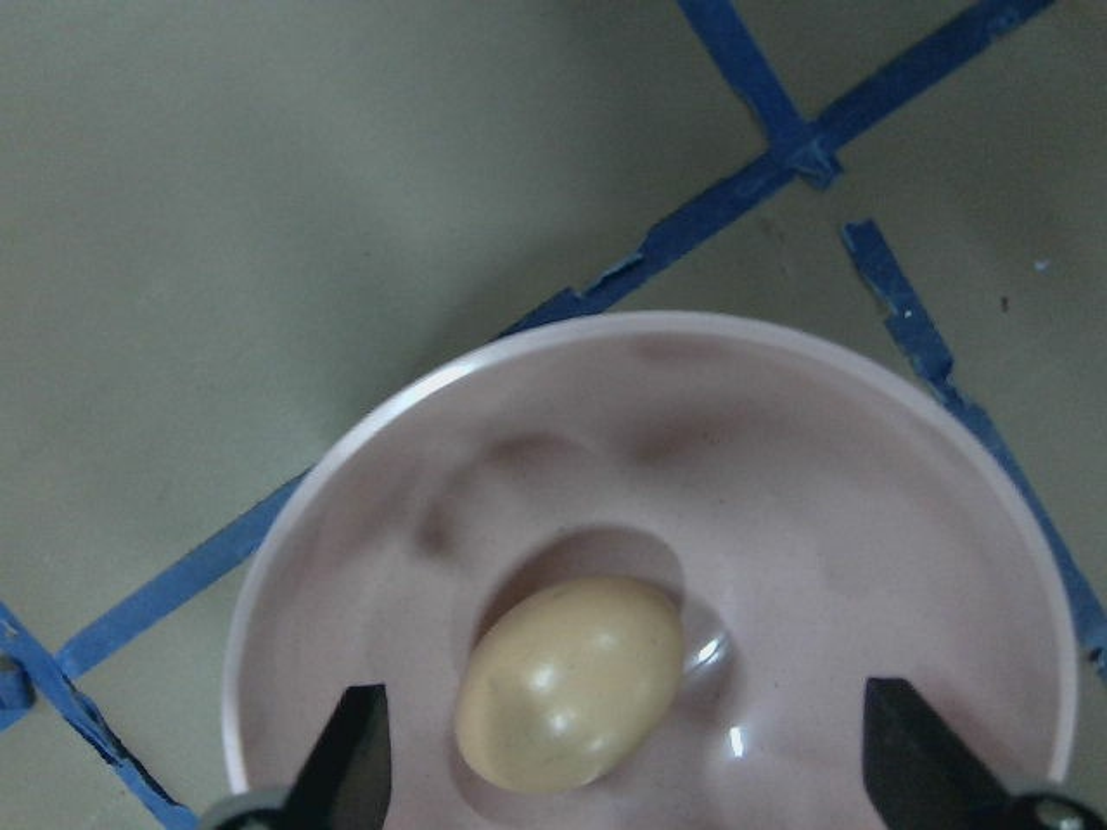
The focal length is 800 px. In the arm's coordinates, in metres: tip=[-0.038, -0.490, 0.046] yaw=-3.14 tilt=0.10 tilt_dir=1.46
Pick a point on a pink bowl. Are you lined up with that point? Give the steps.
Pink bowl: pixel (836, 536)
Where the gripper would land: (615, 662)
Offset right in the image ≈ 0.051 m
Offset up in the image ≈ 0.025 m
Image right, in the arm's axes = (cos(yaw), sin(yaw)) = (cos(-3.14), sin(-3.14)) = (-1.000, -0.002)
Image up, in the arm's axes = (-sin(yaw), cos(yaw)) = (0.002, -1.000)
Move = offset right × image right + offset up × image up = 0.051 × (-1.000, -0.002) + 0.025 × (0.002, -1.000) = (-0.051, -0.025) m
Goal = tip + move = (-0.038, -0.490) + (-0.051, -0.025) = (-0.089, -0.515) m
Length of the move = √((-0.051)² + (-0.025)²) = 0.057 m
Lined up (within 0.02 m)? 0.057 ≥ 0.02, so no
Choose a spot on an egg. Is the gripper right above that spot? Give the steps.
Egg: pixel (571, 682)
Where the gripper would land: (615, 662)
Offset right in the image ≈ -0.009 m
Offset up in the image ≈ -0.004 m
Image right, in the arm's axes = (cos(yaw), sin(yaw)) = (cos(-3.14), sin(-3.14)) = (-1.000, -0.002)
Image up, in the arm's axes = (-sin(yaw), cos(yaw)) = (0.002, -1.000)
Move = offset right × image right + offset up × image up = -0.009 × (-1.000, -0.002) + (-0.004) × (0.002, -1.000) = (0.009, 0.004) m
Goal = tip + move = (-0.038, -0.490) + (0.009, 0.004) = (-0.029, -0.486) m
Length of the move = √(0.009² + 0.004²) = 0.010 m
Lined up (within 0.02 m)? 0.010 < 0.02, so yes
